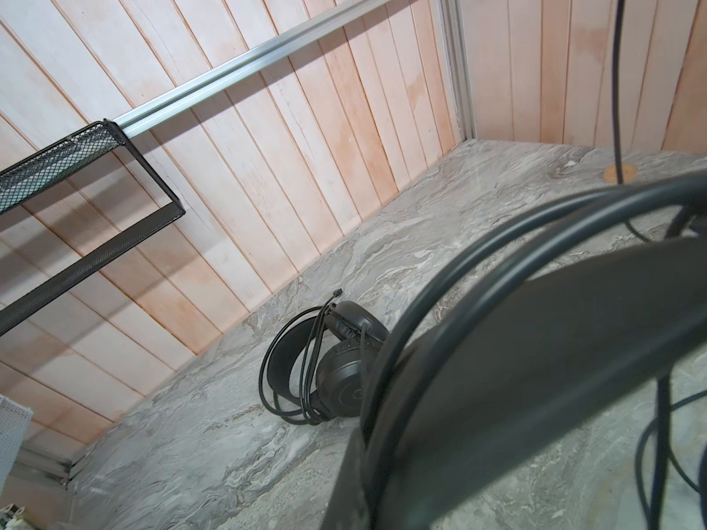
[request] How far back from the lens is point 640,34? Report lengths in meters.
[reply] Close to 0.507 m.
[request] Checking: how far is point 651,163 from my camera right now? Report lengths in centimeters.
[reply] Point 651,163 sits about 50.3 cm away.
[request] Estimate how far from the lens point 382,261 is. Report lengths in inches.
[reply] Approximately 24.1 in.
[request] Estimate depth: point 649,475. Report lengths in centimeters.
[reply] Point 649,475 sits about 24.4 cm away.
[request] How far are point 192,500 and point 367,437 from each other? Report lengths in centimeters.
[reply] Looks like 47.8 cm.
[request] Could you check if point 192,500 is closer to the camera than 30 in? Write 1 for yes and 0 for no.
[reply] 1
